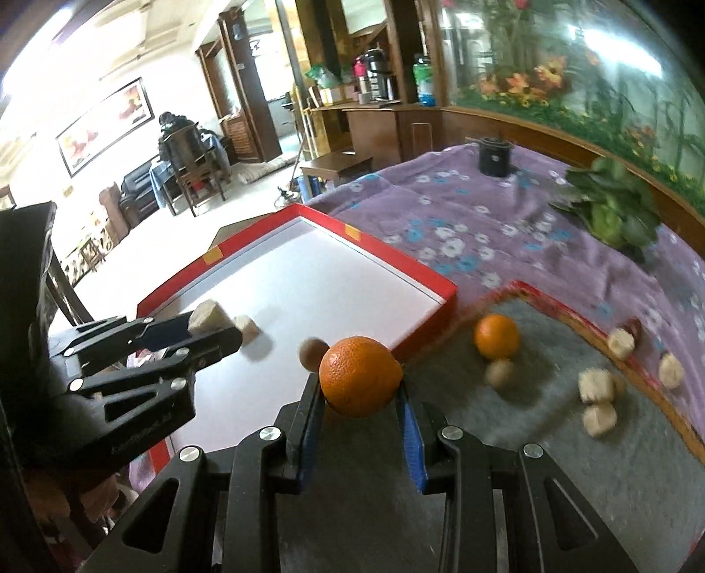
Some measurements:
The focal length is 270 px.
Which image half, right or left, should the arm drop a lid in so it shares a side with the brown fruit @ (500,373)?

right

Sorting items by how far they are from the camera, farthest first, does the orange @ (359,375) come after the brown fruit @ (500,373)?

yes

Suppose both were swapped for identical balls at the same spots. Which ball would appear larger, the orange @ (359,375) or the brown fruit @ (500,373)?

the orange

If the brown fruit @ (500,373) and the orange @ (359,375) were both pushed rightward across the camera's view, which of the orange @ (359,375) or the brown fruit @ (500,373) would be in the lead?

the brown fruit

